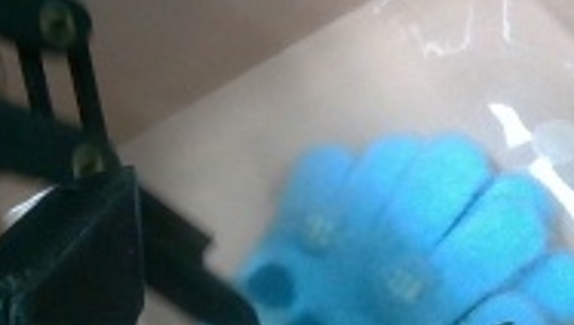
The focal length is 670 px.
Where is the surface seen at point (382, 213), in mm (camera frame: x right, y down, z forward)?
(27, 14, 186)

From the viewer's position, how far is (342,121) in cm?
22.6

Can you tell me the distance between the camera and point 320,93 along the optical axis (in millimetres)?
233

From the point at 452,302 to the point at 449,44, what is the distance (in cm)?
9.8

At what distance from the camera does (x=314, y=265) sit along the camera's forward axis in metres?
0.180

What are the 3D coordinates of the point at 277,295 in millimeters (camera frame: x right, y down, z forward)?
(-2, 36, 176)

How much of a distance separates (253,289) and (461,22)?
121 mm

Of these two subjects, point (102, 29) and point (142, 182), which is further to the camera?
point (142, 182)

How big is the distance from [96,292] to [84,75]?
1.61 inches

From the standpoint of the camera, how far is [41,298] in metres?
0.068

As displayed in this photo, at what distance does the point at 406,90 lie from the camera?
225mm

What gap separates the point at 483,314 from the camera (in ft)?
0.553

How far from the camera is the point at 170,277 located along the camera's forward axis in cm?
12.4

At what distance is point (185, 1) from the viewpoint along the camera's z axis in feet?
0.692

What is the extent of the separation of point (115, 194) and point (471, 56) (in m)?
0.166

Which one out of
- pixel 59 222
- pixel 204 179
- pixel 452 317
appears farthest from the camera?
pixel 204 179

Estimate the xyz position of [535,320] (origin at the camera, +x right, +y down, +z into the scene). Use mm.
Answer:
(64, 41, 168)

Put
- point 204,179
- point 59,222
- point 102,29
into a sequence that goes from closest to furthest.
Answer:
1. point 59,222
2. point 102,29
3. point 204,179

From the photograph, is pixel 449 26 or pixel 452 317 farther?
pixel 449 26

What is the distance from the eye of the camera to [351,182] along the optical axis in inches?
7.65

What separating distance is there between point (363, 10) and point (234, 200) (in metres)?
0.085

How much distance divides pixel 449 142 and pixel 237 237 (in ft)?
0.241

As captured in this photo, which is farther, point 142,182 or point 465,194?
point 142,182
